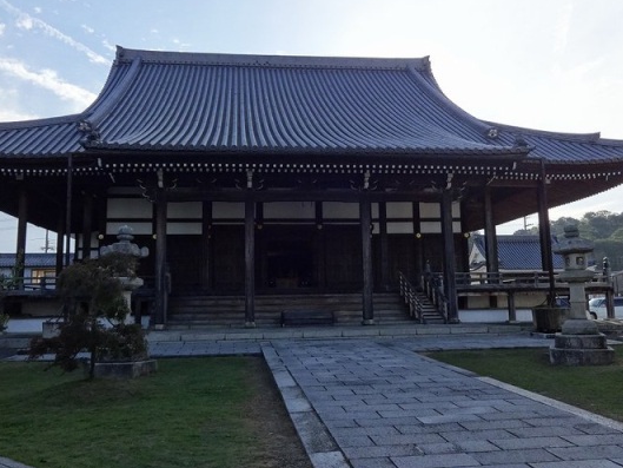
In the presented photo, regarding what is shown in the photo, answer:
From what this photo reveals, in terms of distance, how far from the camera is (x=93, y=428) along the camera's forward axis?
4494 millimetres

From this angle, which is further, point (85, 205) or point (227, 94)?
point (227, 94)

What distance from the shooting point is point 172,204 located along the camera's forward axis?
52.2 feet

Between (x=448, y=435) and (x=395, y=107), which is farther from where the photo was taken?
(x=395, y=107)

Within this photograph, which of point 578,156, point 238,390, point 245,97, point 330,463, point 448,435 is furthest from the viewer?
point 245,97

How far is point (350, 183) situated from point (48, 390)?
9841mm

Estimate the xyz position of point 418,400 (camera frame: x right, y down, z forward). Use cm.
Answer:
(124, 192, 557)

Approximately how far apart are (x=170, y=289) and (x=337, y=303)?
17.1 feet

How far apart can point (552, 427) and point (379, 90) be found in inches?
698

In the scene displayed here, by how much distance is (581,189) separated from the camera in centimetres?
1634

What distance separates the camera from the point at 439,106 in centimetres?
1908

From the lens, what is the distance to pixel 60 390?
19.1 ft

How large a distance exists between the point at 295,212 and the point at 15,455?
43.6ft

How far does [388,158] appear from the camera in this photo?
41.1 feet

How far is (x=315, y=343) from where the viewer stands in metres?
11.0

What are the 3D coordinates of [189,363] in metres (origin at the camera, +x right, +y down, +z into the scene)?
(-2.21, 2.33, 8.49)

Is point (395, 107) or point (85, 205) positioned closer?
point (85, 205)

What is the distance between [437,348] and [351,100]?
1194cm

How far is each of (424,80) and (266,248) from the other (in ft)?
34.9

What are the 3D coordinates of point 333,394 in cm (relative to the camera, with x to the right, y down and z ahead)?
(27, 197, 587)

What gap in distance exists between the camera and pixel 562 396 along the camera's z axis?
586cm

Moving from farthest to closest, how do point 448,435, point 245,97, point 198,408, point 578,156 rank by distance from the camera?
point 245,97, point 578,156, point 198,408, point 448,435

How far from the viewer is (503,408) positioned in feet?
16.9
